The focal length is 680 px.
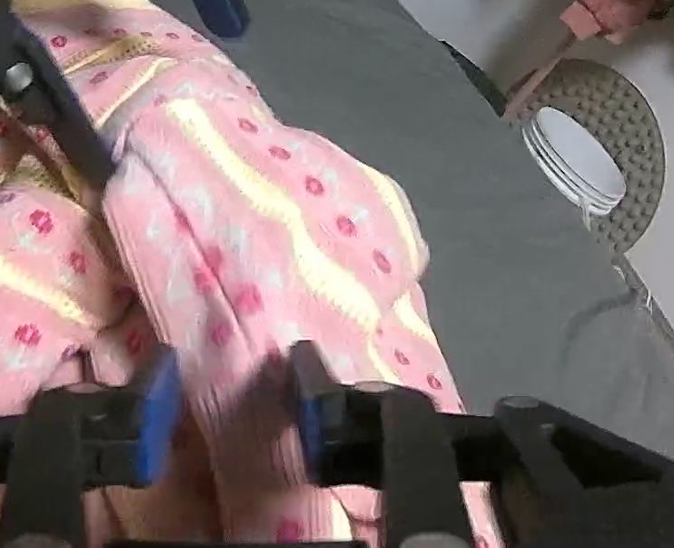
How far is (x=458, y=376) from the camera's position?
31.1 centimetres

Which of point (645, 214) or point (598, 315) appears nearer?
point (598, 315)

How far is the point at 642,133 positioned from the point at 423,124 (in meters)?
1.323

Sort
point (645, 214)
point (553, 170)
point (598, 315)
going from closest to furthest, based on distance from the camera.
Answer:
1. point (598, 315)
2. point (553, 170)
3. point (645, 214)

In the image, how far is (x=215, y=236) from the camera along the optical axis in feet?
0.513

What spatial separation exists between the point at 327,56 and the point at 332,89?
0.042 meters

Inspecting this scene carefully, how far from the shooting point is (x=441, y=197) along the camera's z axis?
0.408 meters

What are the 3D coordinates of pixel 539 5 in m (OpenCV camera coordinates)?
(0.547, -0.679, 1.634)

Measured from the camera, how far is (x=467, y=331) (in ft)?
1.104

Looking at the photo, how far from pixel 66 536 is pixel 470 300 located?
31.2 centimetres

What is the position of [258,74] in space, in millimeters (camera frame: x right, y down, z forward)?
(-45, -116, 386)

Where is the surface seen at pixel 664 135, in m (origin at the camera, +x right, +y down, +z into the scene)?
(0.821, -0.316, 1.530)

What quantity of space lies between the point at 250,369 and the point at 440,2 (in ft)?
4.879

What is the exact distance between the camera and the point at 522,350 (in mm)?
354

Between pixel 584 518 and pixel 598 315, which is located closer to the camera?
pixel 584 518

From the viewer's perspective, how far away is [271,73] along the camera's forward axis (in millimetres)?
395

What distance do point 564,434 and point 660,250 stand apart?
168.1 cm

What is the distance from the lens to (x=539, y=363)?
1.159ft

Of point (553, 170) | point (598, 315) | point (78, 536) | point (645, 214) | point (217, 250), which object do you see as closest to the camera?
point (78, 536)

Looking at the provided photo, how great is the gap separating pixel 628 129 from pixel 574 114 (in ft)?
0.496

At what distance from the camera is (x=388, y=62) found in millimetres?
496

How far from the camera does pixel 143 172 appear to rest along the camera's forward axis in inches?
6.51
